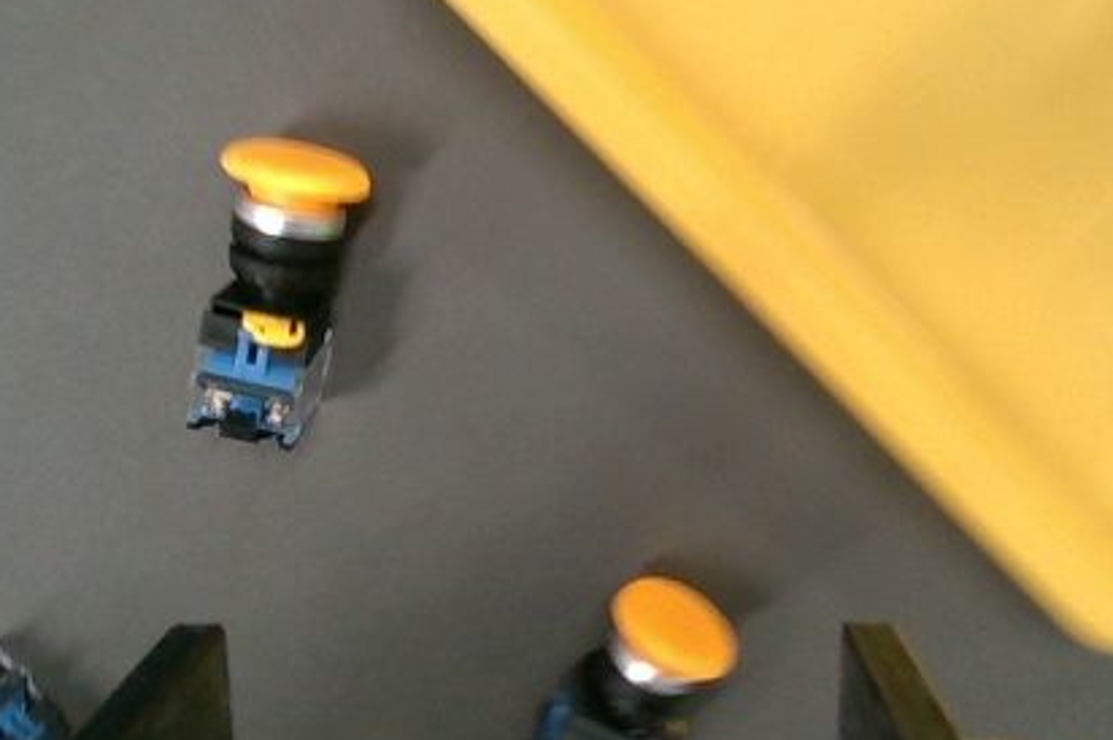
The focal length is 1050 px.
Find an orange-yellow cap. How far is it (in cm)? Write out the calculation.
Pixel: (285, 174)
Endpoints: (223, 162), (369, 191)
Size in the image = sqrt((369 - 223)^2 + (191 - 162)^2) = 149 px
True size ≈ 3.7 cm
Distance = focal length * true size / size in the image = 1050 * 3.7 / 149 = 26.1 cm
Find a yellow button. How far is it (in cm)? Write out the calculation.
Pixel: (668, 625)
Endpoints: (614, 598), (732, 657)
Size in the image = sqrt((732 - 614)^2 + (657 - 598)^2) = 132 px
True size ≈ 3.9 cm
Distance = focal length * true size / size in the image = 1050 * 3.9 / 132 = 31.0 cm
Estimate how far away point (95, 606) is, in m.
0.332
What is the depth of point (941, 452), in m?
0.293
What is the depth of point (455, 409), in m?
0.319
